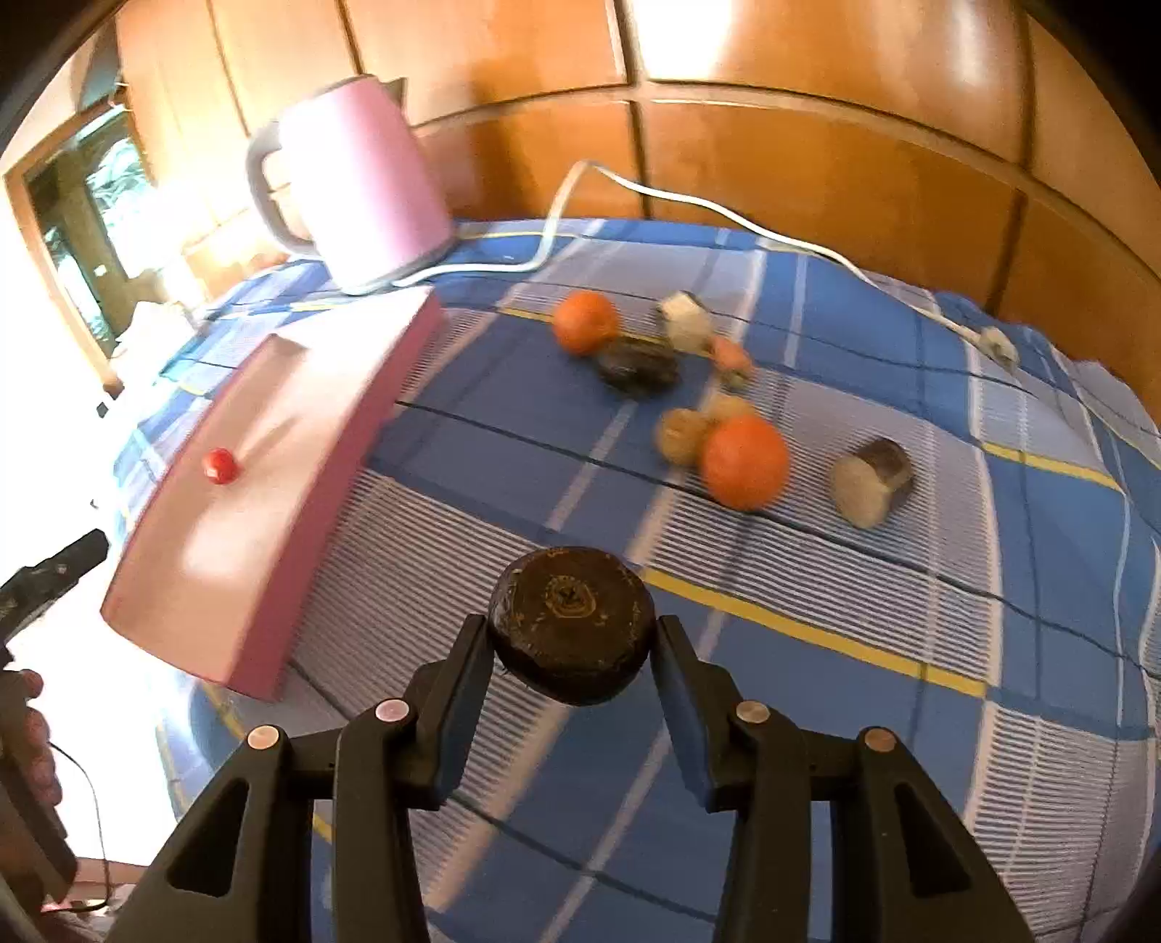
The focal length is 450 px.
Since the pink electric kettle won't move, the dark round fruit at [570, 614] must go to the left in the image to meet it.
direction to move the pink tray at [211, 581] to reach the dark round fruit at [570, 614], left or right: right
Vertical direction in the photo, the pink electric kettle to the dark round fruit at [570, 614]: down.
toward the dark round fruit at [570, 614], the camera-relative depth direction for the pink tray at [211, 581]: closer
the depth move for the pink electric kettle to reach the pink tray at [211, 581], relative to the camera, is closer
